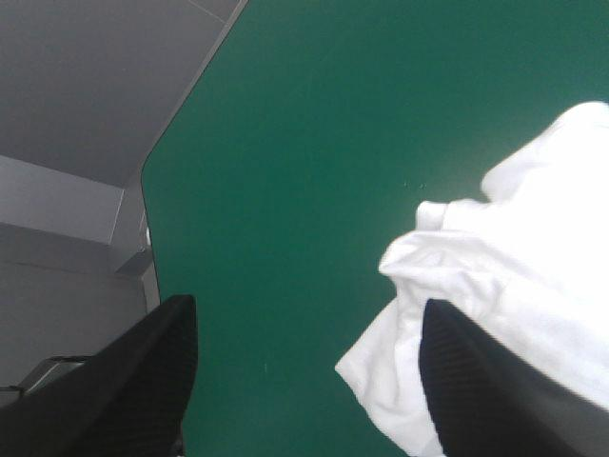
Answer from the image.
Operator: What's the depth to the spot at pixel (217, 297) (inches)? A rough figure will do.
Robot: about 18 in
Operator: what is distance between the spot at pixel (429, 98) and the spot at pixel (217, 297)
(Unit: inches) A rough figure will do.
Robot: about 11 in
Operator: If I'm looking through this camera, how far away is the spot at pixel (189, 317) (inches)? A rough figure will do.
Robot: about 4 in
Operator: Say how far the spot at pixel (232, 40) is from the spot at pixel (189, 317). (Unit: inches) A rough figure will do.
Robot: about 20 in
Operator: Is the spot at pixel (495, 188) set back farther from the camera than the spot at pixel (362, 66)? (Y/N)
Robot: N
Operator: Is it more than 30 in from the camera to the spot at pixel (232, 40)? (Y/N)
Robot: N
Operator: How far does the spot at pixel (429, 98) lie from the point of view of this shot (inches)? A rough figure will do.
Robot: about 12 in
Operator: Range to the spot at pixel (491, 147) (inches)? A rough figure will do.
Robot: about 11 in
